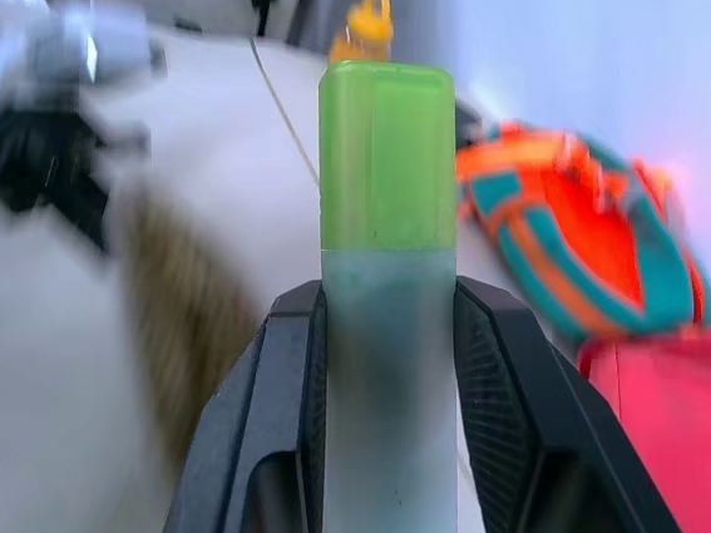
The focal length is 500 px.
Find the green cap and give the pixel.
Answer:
(386, 159)

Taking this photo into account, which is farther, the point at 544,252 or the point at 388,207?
the point at 544,252

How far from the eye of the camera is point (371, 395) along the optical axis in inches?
3.66

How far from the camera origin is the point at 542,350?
0.227 feet

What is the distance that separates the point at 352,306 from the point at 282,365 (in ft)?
0.084

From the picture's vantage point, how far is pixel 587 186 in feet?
1.602

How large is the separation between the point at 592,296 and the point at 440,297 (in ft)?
1.264

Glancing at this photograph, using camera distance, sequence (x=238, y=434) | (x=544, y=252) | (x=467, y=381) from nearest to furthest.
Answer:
(x=238, y=434), (x=467, y=381), (x=544, y=252)

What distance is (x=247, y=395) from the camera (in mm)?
65

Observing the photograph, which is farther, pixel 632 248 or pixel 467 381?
pixel 632 248

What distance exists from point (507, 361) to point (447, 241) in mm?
31

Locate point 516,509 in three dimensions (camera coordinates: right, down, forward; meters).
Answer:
(0.022, 0.033, 0.066)

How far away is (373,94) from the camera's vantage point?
0.284 feet

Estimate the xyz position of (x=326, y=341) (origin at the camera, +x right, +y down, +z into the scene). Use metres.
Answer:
(-0.005, 0.014, 0.090)

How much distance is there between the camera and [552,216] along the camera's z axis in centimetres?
45.8

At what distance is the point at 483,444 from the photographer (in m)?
0.076

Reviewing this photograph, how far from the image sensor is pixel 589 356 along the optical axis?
0.415 meters
